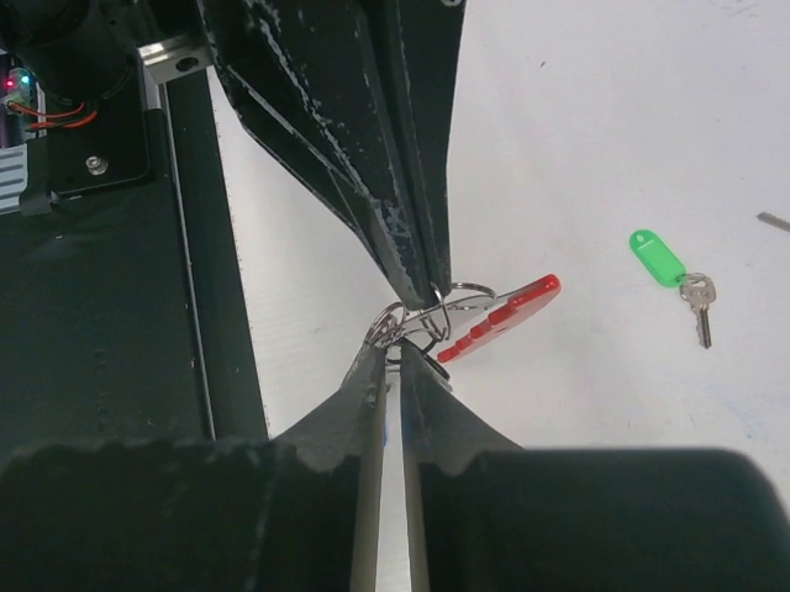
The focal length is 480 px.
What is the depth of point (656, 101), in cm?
39.0
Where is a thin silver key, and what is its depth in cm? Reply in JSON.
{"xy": [698, 290], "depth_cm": 33.8}
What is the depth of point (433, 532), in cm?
5.4
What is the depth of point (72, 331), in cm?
30.9
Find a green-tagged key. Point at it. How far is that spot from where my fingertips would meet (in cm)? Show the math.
Where the fingertips would meet: pixel (391, 359), depth ~ 14.9 cm
Green-tagged key: pixel (648, 247), depth ~ 34.5 cm
Ahead = object depth - fingertip depth = 34.5 - 14.9 = 19.6 cm
Right of the fingertips ~ 18.3 cm
Down from the fingertips ~ -5.7 cm
Distance = sqrt(ahead**2 + right**2 + down**2) = sqrt(19.6**2 + 18.3**2 + (-5.7)**2) = 27.4 cm
